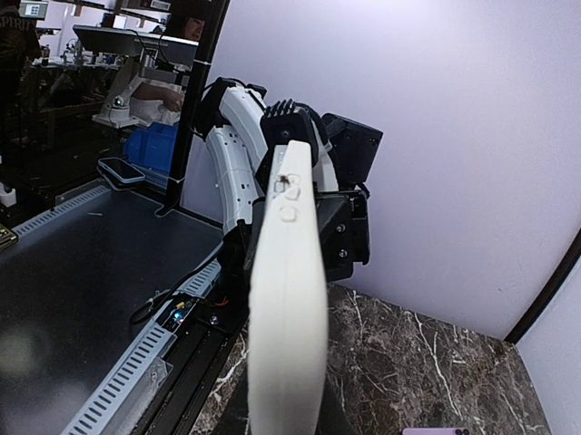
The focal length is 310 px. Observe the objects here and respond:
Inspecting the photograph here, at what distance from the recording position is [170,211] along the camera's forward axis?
2.379ft

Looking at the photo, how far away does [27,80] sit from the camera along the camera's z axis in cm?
208.4

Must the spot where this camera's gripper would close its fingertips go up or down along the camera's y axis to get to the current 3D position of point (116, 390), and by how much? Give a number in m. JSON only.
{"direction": "down", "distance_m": 0.164}

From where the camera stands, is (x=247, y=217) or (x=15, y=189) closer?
(x=247, y=217)

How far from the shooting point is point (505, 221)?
0.594m

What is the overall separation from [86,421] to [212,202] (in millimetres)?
561

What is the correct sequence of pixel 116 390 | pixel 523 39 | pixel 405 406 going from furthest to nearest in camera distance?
pixel 523 39 → pixel 116 390 → pixel 405 406

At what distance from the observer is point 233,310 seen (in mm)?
504

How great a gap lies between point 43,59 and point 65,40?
59.1 centimetres

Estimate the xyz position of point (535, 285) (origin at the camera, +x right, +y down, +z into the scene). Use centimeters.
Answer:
(67.7, 18.1, 62.7)

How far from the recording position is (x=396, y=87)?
1.804 ft

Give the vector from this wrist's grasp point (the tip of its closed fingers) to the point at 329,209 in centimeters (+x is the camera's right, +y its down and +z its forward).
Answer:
(3.3, -5.8, 12.8)

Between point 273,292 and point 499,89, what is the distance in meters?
0.688

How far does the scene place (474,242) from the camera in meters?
0.626

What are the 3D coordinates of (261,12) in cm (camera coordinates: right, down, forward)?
(-4.1, -42.2, 54.1)

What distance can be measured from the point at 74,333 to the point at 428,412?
56.2 centimetres

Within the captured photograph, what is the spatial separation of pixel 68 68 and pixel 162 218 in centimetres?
316.8

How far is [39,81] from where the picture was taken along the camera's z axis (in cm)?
220.9

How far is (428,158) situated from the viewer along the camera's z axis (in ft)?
1.926

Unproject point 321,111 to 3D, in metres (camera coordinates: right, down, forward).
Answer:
(0.080, -0.216, 0.597)

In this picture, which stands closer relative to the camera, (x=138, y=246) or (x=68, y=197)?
(x=138, y=246)

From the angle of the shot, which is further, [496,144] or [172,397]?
[496,144]

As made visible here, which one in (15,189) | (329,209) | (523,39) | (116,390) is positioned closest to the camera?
(329,209)

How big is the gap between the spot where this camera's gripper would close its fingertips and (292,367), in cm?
4.7

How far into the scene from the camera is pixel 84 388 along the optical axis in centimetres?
29.3

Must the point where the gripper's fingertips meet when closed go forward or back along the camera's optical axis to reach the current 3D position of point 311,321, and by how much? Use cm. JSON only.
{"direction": "back", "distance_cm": 3.6}

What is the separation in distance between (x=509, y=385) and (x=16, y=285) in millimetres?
985
